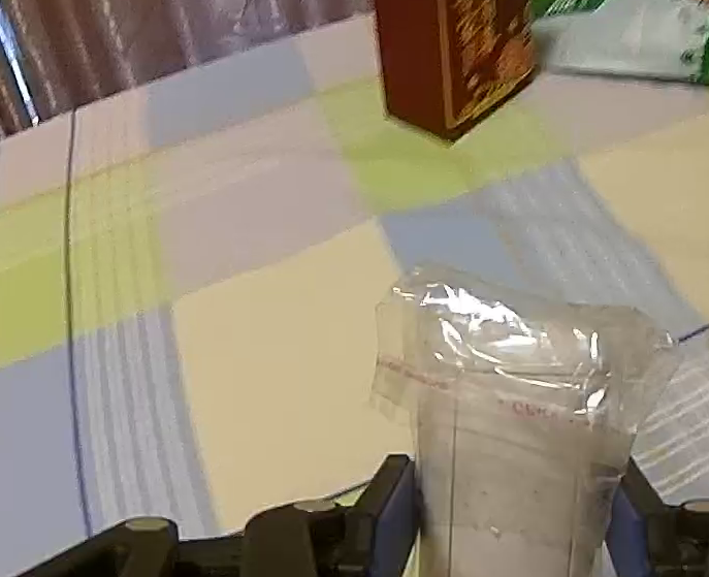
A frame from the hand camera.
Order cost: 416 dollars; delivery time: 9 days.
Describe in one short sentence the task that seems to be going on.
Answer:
A gripper seems to be picking up or moving a clear plastic package over a table.
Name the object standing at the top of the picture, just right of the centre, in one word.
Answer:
Box
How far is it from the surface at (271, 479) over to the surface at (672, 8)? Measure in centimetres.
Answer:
The distance is about 45.7cm.
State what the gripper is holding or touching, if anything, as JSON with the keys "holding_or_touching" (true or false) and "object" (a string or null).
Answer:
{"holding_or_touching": true, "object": "clear plastic package"}
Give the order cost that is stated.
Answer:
416 dollars
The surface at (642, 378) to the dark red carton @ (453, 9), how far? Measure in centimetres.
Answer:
That's roughly 38.5cm.
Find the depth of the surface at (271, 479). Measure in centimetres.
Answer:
Looks like 37.8cm.
